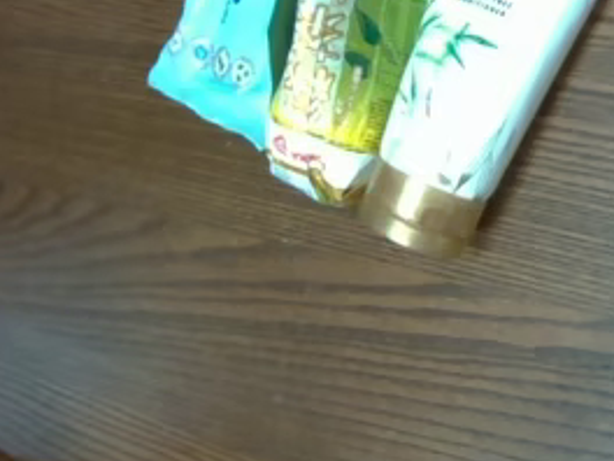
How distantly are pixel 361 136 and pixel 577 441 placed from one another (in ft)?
0.52

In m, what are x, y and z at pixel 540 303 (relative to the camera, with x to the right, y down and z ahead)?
(0.100, 0.031, 0.310)

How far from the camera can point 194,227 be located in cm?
42.8

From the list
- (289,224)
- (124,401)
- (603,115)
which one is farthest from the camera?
(124,401)

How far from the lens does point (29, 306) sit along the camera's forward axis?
52.0 centimetres

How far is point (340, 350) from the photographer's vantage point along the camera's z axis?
37.6cm

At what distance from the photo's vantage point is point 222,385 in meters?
0.42

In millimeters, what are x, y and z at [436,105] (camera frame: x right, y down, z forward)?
(49, -47, 284)

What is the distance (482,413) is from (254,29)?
0.645ft

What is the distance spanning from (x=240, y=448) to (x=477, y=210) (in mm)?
207

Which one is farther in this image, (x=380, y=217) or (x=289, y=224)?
(x=289, y=224)

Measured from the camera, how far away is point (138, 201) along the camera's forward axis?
452 mm

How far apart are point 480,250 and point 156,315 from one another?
8.13 inches

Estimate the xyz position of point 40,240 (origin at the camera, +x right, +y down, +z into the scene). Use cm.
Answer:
(-16.1, 0.8, 50.6)

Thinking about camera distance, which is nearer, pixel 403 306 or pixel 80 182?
pixel 403 306

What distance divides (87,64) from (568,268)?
304mm

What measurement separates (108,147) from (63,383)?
155mm

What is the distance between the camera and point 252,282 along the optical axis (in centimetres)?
40.7

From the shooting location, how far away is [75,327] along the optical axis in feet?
1.62

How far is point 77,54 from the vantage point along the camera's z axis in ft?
1.55

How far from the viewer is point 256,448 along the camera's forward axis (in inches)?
16.28

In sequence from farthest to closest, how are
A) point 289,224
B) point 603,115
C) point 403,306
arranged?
point 289,224 > point 403,306 > point 603,115

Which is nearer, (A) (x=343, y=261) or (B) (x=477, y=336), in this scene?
(B) (x=477, y=336)
